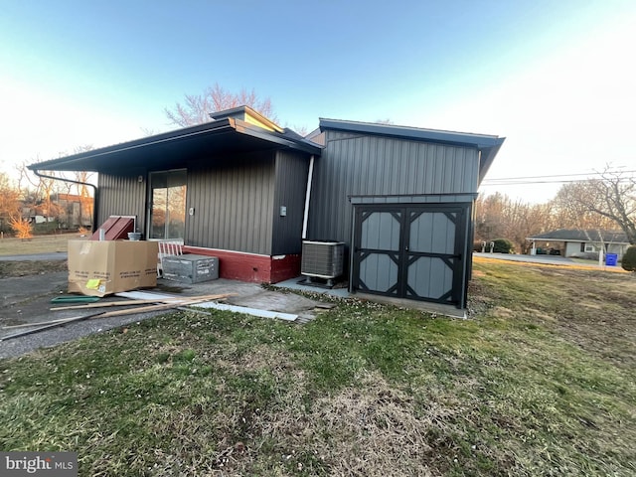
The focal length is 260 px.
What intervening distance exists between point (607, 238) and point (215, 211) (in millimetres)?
39285

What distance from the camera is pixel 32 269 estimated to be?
258 inches

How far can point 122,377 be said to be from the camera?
2141 mm

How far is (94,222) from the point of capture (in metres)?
9.34

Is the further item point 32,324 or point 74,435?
point 32,324

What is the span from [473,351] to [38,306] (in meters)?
6.10

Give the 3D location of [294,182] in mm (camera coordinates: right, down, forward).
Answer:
(-568, -1366, 6219)

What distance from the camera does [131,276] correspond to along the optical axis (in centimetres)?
475

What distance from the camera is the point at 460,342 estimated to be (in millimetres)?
3207

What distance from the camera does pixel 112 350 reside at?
260cm

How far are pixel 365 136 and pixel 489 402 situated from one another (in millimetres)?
5565

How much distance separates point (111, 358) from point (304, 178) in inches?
202

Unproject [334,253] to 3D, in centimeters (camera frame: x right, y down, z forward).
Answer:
(36, 34, 565)

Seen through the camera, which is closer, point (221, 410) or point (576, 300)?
point (221, 410)

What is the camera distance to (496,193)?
105 ft

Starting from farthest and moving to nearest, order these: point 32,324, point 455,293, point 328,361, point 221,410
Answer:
point 455,293
point 32,324
point 328,361
point 221,410

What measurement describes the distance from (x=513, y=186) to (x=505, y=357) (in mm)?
28464

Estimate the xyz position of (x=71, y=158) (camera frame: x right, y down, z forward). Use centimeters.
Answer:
(-667, -216, 690)

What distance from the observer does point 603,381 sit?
98.7 inches

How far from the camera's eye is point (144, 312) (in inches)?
148

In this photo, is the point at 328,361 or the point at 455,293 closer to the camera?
the point at 328,361

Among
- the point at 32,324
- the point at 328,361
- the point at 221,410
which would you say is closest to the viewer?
the point at 221,410

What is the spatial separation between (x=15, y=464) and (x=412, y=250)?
4.63 m
